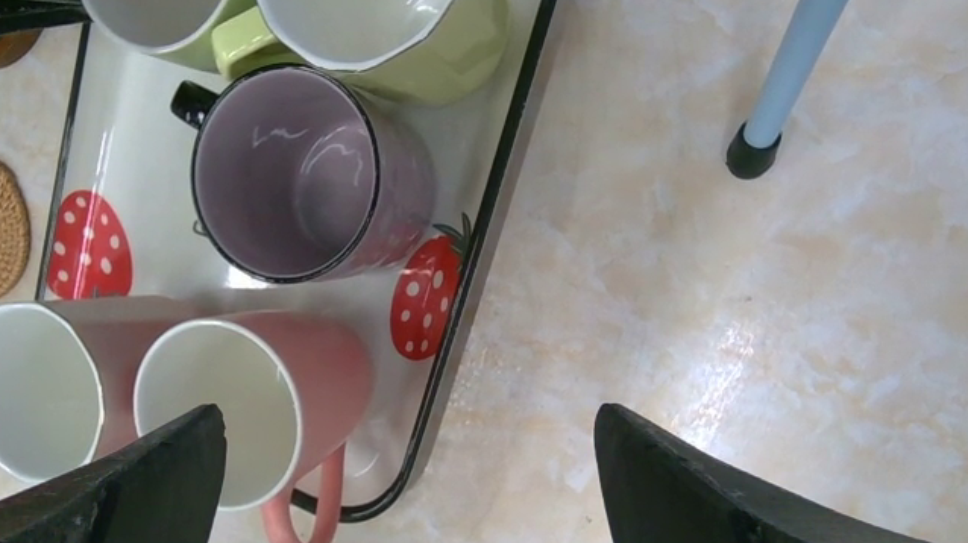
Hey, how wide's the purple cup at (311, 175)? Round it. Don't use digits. Eleven centimetres
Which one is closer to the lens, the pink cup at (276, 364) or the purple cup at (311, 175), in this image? The pink cup
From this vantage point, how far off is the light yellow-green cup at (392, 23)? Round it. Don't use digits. Thirty-three centimetres
